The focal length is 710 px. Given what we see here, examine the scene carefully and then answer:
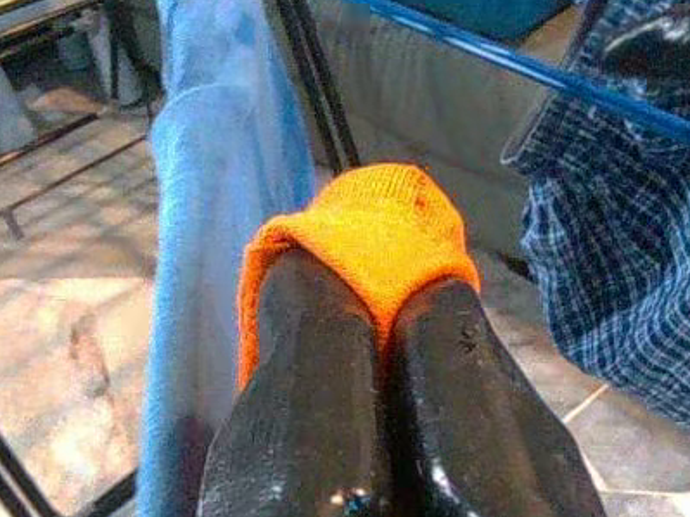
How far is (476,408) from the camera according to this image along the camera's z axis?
0.211 feet

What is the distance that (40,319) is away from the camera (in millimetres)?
1071

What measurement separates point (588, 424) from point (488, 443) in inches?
37.18

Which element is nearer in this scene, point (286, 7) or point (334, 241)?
point (334, 241)

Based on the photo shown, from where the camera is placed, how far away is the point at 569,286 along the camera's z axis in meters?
0.605

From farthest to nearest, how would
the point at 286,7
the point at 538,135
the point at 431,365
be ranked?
the point at 286,7
the point at 538,135
the point at 431,365

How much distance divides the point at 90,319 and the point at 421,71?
61.7 centimetres

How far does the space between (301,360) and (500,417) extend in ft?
0.062

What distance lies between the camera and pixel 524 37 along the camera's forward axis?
0.800 meters

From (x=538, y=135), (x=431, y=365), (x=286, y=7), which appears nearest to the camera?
(x=431, y=365)

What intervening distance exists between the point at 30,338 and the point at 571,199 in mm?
823

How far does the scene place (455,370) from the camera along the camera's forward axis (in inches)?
2.66

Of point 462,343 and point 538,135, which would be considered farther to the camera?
point 538,135

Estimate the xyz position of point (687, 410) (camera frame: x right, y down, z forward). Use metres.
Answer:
(0.274, 0.122, 0.570)

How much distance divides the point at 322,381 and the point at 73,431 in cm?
96.1

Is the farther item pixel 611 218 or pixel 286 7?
pixel 286 7

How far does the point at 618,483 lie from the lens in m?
0.875

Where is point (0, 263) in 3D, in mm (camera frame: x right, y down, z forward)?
(-579, 9, 1160)

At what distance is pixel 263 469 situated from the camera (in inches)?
2.34

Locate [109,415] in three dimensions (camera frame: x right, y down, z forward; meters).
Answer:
(-0.320, 0.214, 0.946)

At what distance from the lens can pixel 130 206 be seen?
4.153 ft

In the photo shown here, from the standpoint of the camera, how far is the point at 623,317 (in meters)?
0.590

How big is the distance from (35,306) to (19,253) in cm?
14.0
